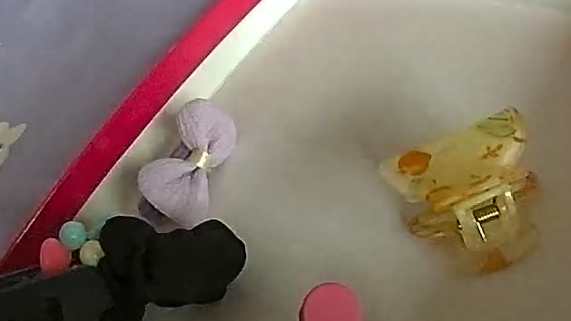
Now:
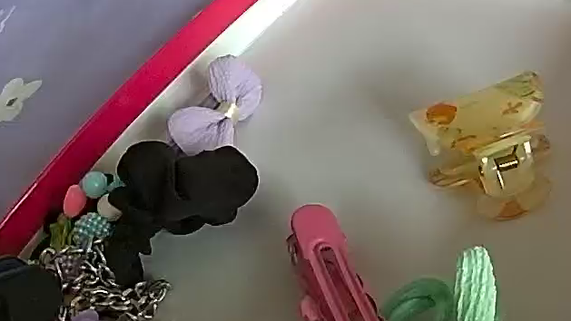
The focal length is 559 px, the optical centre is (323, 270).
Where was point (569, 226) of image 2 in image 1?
[558, 278]
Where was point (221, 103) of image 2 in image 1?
[193, 152]
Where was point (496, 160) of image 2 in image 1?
[475, 212]
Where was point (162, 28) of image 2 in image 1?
[139, 63]
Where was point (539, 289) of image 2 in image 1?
out of view
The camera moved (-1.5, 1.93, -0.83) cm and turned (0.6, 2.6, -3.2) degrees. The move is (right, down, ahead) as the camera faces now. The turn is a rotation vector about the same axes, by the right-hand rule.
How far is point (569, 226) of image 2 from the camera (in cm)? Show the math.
In image 1: (558, 278)
Lens distortion: too large to triangulate
Depth ≈ 14.9 cm
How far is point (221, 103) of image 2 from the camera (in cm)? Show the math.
In image 1: (193, 152)
Lens distortion: too large to triangulate
Depth ≈ 20.4 cm
